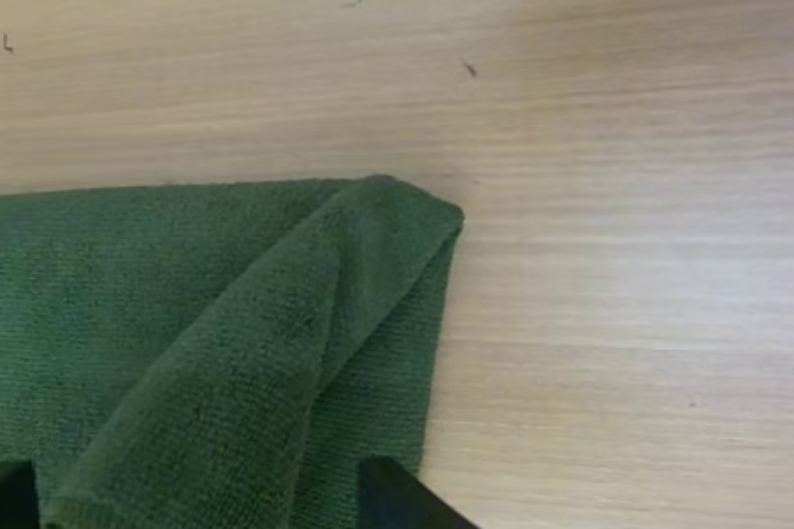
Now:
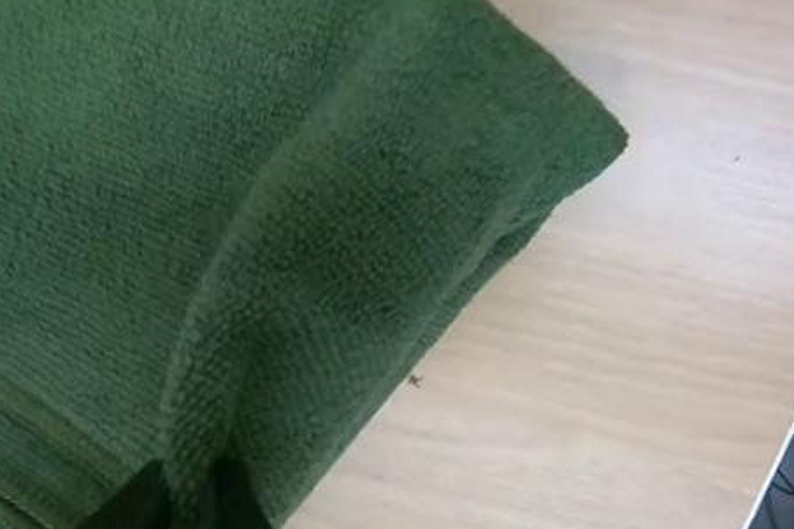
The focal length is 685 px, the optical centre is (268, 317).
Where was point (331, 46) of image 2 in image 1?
[348, 391]
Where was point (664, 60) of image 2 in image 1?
[605, 345]
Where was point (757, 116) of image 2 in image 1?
[695, 373]
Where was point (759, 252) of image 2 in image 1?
[743, 479]
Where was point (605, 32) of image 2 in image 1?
[552, 334]
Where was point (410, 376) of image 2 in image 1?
out of view
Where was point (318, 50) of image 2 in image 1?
[340, 395]
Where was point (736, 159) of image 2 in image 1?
[692, 408]
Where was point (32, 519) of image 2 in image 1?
out of view
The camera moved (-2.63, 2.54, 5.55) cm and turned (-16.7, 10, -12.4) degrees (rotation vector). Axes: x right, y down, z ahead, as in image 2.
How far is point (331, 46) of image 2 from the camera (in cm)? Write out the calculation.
Match in image 1: (348, 391)
Lens distortion: small
Corrected for the turn = (348, 391) rotated by (16.7, -10, 12.4) degrees = (232, 193)
Parallax in y = 193 − 46 = 147 px
Pixels from centre = 193 − 317 = -124 px
Depth = (focal length × move down − pixels from centre × move ahead) ÷ parallax = (685 × 2.54 − (-124) × 5.55) ÷ 147 = (1739.9 − (-688.2)) ÷ 147 = 2428.1 ÷ 147 = 16.5 cm
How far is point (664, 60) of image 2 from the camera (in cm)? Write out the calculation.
Match in image 1: (605, 345)
Lens distortion: small
Corrected for the turn = (605, 345) rotated by (16.7, -10, 12.4) degrees = (479, 205)
Parallax in x = 479 − 664 = -185 px
Pixels from centre = 479 − 268 = 211 px
Depth = (focal length × move right − pixels from centre × move ahead) ÷ parallax = (685 × (-2.63) − 211 × 5.55) ÷ (-185) = (-1801.55 − 1171.05) ÷ (-185) = -2972.6 ÷ (-185) = 16.1 cm
